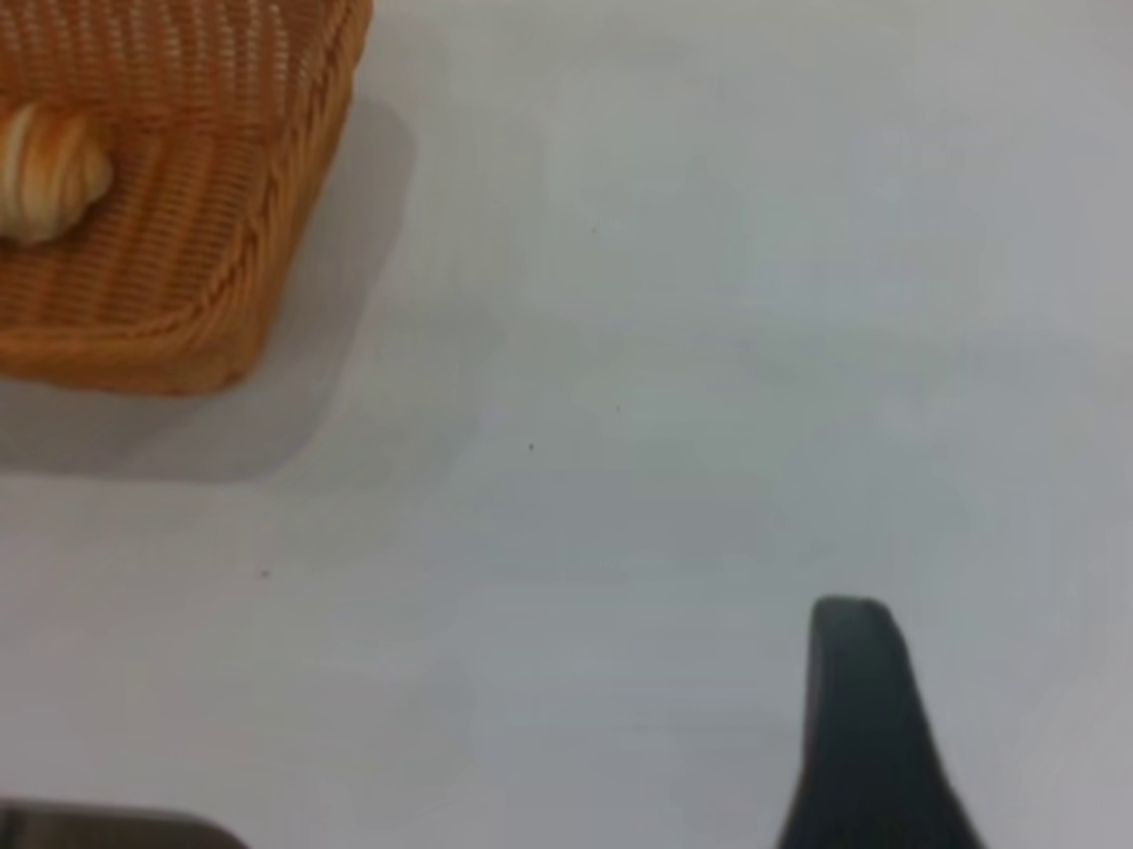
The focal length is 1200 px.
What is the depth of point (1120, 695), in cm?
42.9
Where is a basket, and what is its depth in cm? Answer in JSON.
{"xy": [212, 50], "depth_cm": 51.9}
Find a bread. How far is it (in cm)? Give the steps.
Location: (54, 162)
Endpoints: (56, 109), (56, 235)
Apparent size = 235 - 109 = 126 px
Real size ≈ 5.2 cm
Depth = focal length × real size / apparent size = 1200 × 5.2 / 126 = 49.5 cm
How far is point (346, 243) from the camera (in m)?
0.53
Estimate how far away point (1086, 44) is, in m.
0.59
